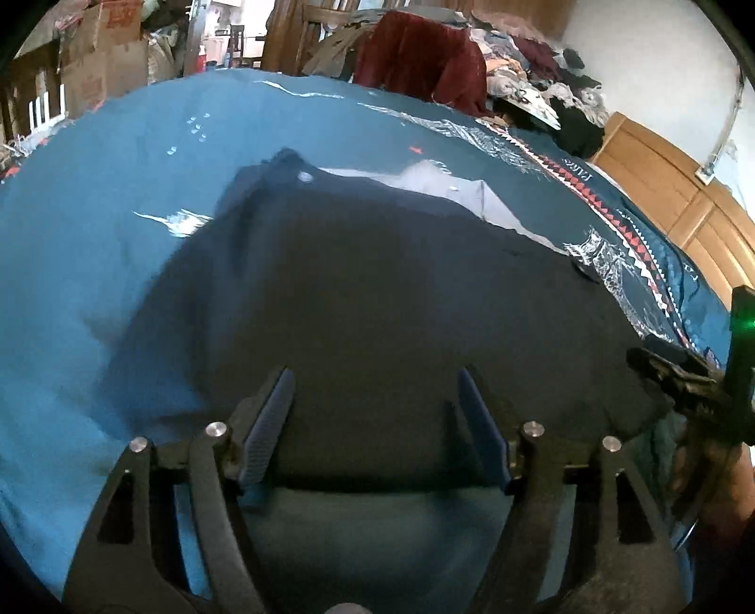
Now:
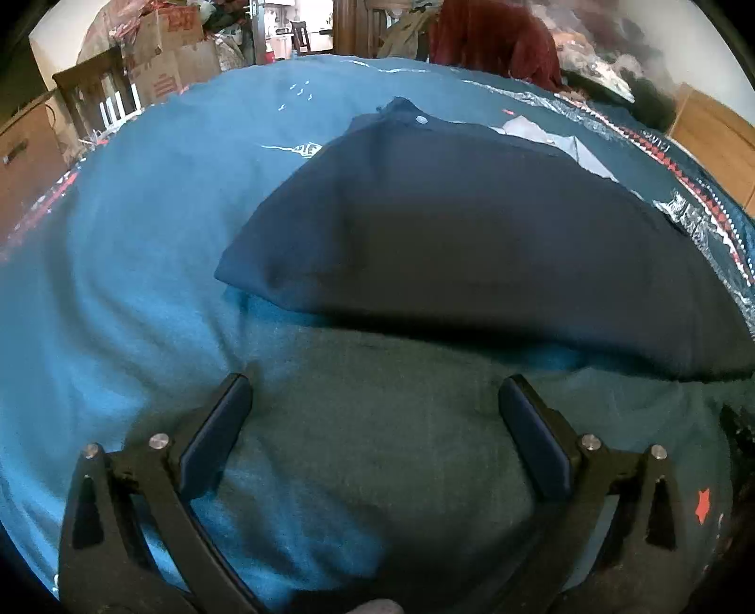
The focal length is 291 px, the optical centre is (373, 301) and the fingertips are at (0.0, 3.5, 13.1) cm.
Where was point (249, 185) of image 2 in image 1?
[113, 280]
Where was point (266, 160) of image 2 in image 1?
[137, 240]
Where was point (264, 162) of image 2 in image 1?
[133, 242]
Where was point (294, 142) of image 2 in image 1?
[171, 207]
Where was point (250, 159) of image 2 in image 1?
[120, 237]
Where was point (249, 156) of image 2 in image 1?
[119, 232]
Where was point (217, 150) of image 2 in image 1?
[88, 219]
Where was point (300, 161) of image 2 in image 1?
[170, 242]
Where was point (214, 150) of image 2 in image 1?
[85, 220]
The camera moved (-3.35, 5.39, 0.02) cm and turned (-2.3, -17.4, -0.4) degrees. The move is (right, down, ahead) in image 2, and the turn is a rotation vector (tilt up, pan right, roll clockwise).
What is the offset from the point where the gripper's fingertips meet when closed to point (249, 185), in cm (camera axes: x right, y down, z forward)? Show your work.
In image 1: (113, 280)
Lens distortion: too large to triangulate
Estimated depth ≈ 16.4 cm
Right of the camera ≈ -7.9 cm
Down from the camera ≈ -7.4 cm
Offset = (right, down, depth) - fingertips = (-7.9, -7.4, 16.4) - (0.0, 3.5, 13.1) = (-7.9, -10.9, 3.3) cm
Would closing now pinch that exact spot? no
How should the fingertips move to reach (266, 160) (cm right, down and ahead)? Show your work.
In image 1: (137, 240)
Lens distortion: too large to triangulate
Estimated depth ≈ 18.8 cm
Right of the camera ≈ -7.9 cm
Down from the camera ≈ -10.5 cm
Offset = (right, down, depth) - fingertips = (-7.9, -10.5, 18.8) - (0.0, 3.5, 13.1) = (-7.9, -14.0, 5.7) cm
Would closing now pinch that exact spot? no
